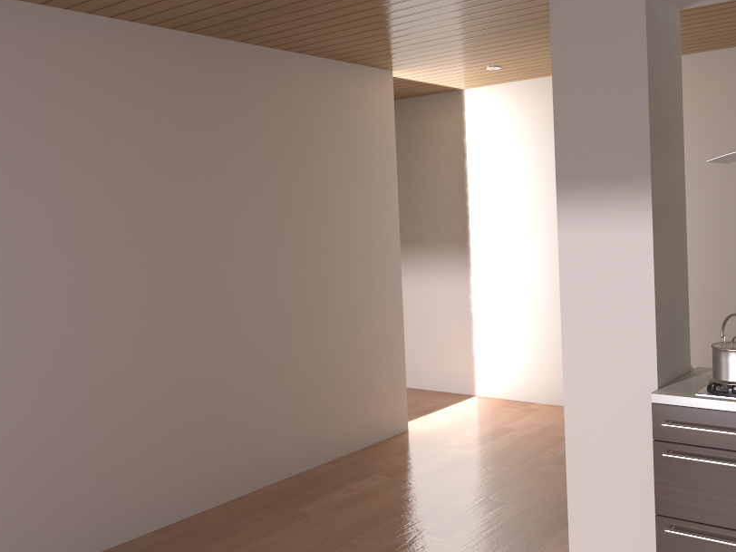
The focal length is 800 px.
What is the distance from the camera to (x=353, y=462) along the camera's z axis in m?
5.39

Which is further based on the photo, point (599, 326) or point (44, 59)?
point (44, 59)

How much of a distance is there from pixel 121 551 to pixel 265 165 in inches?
90.7

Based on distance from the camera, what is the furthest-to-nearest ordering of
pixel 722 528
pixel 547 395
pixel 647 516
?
pixel 547 395, pixel 647 516, pixel 722 528

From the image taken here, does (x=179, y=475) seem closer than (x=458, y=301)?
Yes

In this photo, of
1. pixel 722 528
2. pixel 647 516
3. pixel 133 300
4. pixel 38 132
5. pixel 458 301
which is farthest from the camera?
pixel 458 301

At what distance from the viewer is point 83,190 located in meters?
4.02

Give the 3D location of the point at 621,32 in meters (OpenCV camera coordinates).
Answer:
(0.98, -0.95, 3.06)

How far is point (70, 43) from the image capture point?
3954 millimetres

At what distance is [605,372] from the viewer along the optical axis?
3.23 m

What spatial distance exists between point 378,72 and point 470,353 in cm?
268

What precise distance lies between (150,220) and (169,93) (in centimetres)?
71

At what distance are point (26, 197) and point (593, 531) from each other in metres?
2.94

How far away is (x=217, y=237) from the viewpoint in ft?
15.3

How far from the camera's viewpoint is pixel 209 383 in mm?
4654

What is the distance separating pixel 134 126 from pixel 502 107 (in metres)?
3.48

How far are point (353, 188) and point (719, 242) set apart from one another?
8.69 feet

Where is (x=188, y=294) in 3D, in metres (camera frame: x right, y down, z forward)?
(-1.00, 0.10, 4.53)

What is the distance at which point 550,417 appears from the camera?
6.27 meters

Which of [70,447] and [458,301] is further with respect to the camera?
[458,301]

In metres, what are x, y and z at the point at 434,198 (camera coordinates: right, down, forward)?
(0.60, -0.71, 7.25)

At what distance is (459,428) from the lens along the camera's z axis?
6.10m

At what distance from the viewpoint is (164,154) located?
4.39 m
